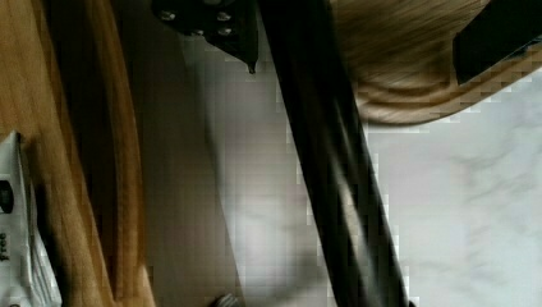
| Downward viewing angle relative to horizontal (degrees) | 86 |
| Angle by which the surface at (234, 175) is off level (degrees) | 0 |
